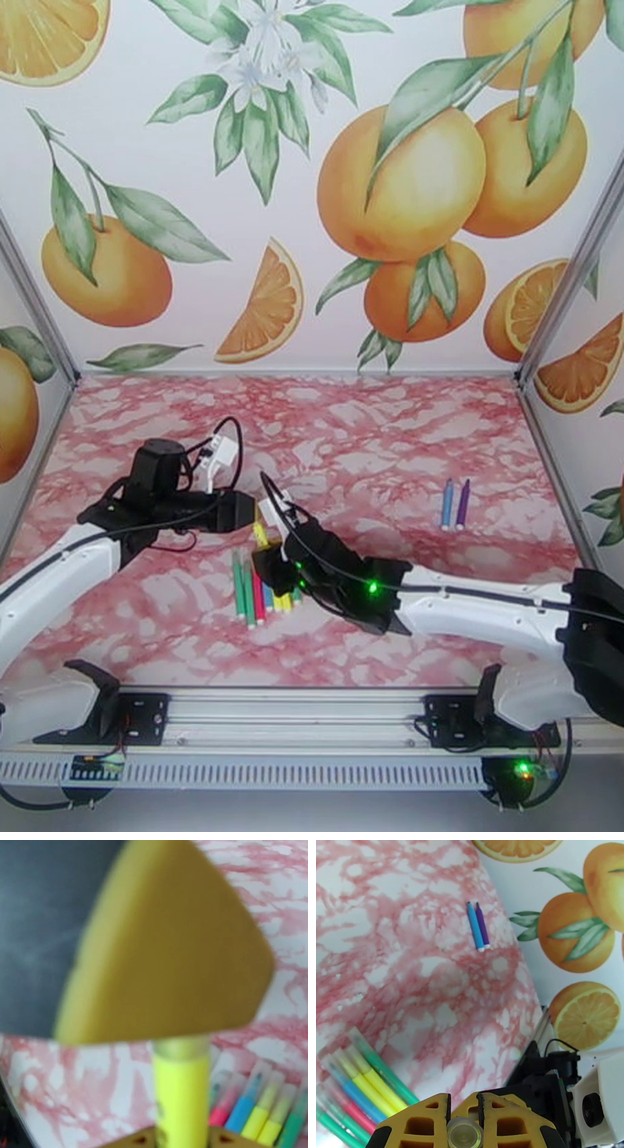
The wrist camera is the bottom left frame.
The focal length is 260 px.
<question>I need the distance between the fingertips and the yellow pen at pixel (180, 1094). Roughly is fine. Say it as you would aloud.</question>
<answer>Four centimetres.</answer>
